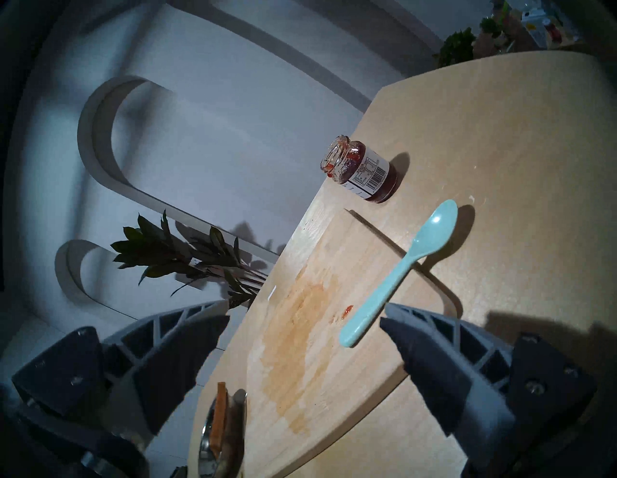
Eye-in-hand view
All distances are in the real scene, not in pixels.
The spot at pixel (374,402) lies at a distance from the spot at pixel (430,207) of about 0.6 ft.
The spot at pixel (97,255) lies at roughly 6.0 ft from the camera.
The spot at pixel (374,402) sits 0.6 ft from the camera.
